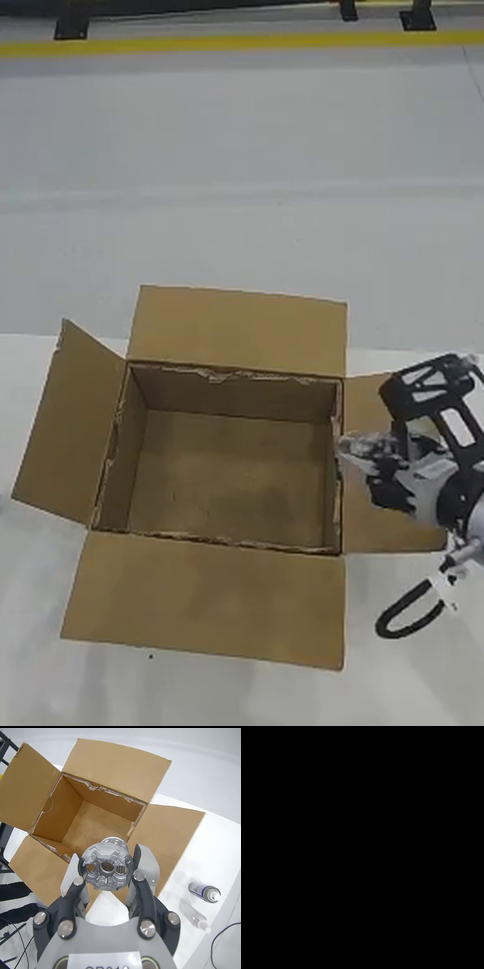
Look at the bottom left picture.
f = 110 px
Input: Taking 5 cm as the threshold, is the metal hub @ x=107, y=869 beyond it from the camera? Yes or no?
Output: Yes.
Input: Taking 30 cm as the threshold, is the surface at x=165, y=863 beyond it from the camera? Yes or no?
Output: No.
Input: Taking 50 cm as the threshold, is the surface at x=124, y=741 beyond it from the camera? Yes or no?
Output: Yes.
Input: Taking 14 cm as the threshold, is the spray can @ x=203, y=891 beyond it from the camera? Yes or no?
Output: Yes.
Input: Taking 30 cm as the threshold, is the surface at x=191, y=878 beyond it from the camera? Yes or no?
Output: Yes.
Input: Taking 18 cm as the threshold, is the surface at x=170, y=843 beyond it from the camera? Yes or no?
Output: Yes.
